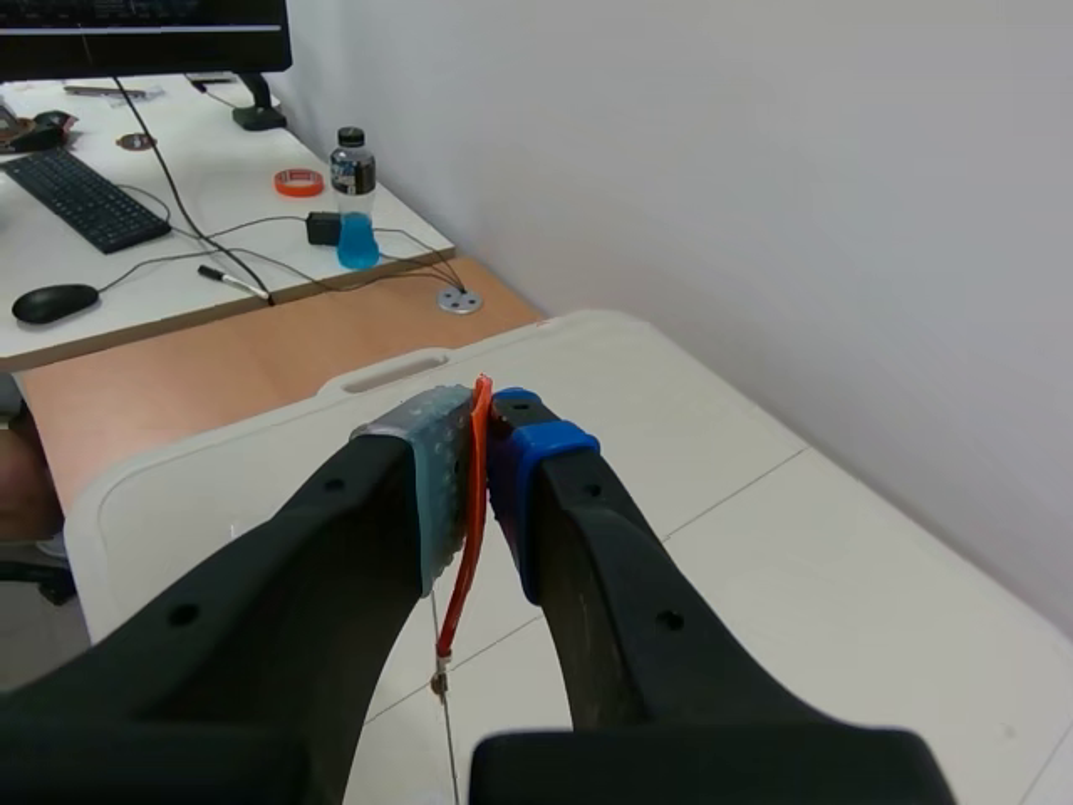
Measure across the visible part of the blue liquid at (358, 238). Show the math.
Actual span ≈ 9.0 cm
Opposite edges: (358, 213), (358, 269)
Apparent span = 269 - 213 = 56 px
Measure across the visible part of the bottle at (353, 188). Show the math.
Actual span ≈ 22.3 cm
Opposite edges: (350, 127), (358, 268)
Apparent span = √((358 - 350)² + (268 - 127)²) = 141 px
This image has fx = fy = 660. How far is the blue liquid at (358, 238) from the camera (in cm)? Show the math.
Depth = focal length · actual span / apparent span = 660 · 9.0 / 56 = 106.1 cm
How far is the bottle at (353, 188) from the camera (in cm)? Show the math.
Depth = focal length · actual span / apparent span = 660 · 22.3 / 141 = 104.4 cm
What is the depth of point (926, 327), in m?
0.602
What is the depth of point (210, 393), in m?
0.847
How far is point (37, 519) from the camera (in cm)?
112.8
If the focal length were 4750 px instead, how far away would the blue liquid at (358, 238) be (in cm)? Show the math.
Depth = focal length · actual span / apparent span = 4750 · 9.0 / 56 = 763.4 cm
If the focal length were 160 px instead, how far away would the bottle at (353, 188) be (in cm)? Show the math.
Depth = focal length · actual span / apparent span = 160 · 22.3 / 141 = 25.3 cm
